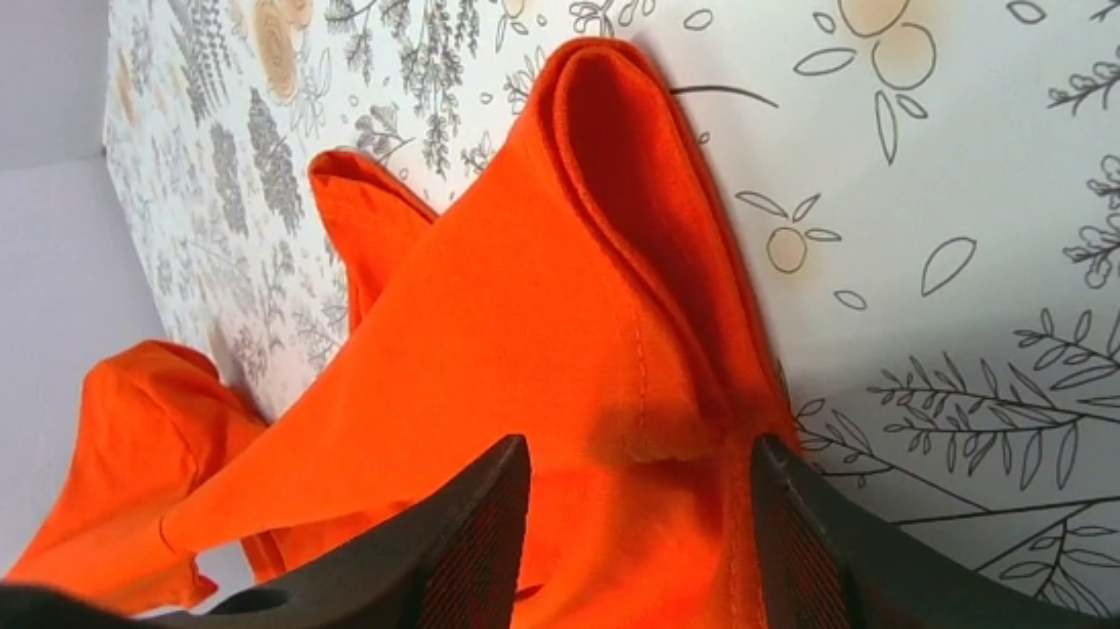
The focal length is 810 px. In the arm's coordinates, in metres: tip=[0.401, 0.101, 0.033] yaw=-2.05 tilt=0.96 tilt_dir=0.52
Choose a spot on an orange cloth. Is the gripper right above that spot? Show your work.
Orange cloth: pixel (574, 310)
Going straight down, the gripper lands at: (669, 439)
Error right in the image ≈ -0.027 m
Error up in the image ≈ 0.019 m
Image right, in the arm's axes = (cos(yaw), sin(yaw)) = (cos(-2.05), sin(-2.05)) = (-0.461, -0.887)
Image up, in the arm's axes = (-sin(yaw), cos(yaw)) = (0.887, -0.461)
Move = error right × image right + error up × image up = -0.027 × (-0.461, -0.887) + 0.019 × (0.887, -0.461) = (0.029, 0.015) m
New position = tip + move = (0.401, 0.101) + (0.029, 0.015) = (0.430, 0.116) m
Length of the move = √(0.029² + 0.015²) = 0.033 m
Lined up (within 0.02 m)? 0.033 ≥ 0.02, so no
